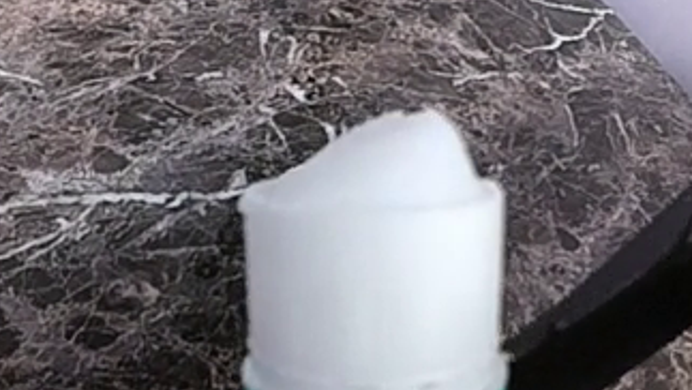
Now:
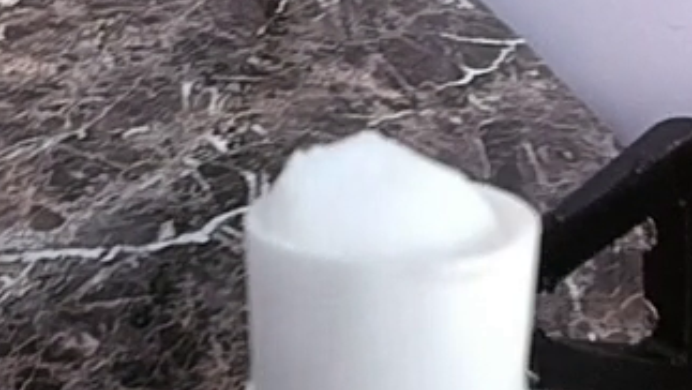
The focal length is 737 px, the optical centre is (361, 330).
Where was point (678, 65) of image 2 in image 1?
out of view
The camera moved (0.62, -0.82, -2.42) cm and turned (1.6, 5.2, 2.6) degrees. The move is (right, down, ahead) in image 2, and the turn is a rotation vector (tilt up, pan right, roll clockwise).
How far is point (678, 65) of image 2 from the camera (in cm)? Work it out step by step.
In image 1: out of view, so can't triangulate
Depth ≈ 63.5 cm
